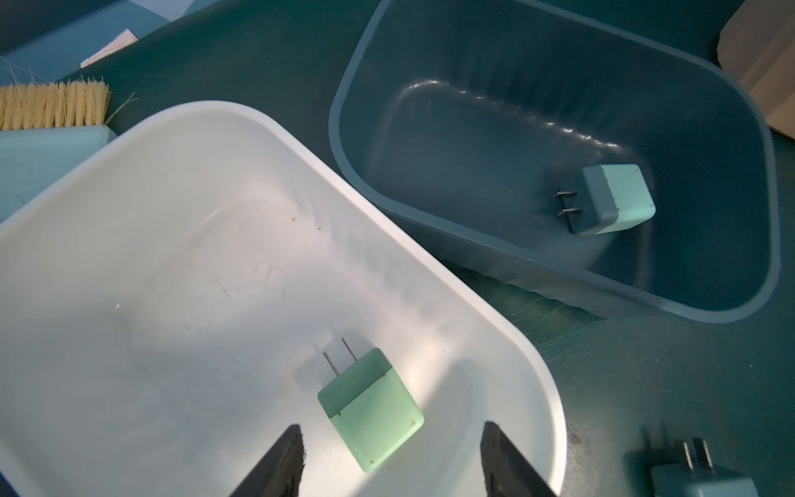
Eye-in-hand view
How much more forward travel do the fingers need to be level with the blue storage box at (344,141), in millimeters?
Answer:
Looks like 92 mm.
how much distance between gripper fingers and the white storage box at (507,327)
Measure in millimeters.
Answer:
roughly 58 mm
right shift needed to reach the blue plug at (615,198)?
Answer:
Yep
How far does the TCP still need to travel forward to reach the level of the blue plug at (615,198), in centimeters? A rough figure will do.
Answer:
Roughly 12 cm.
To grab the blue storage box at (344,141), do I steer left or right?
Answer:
It's left for the blue storage box at (344,141).
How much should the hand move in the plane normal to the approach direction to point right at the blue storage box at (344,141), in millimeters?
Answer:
Shift 25 mm left and 76 mm up.
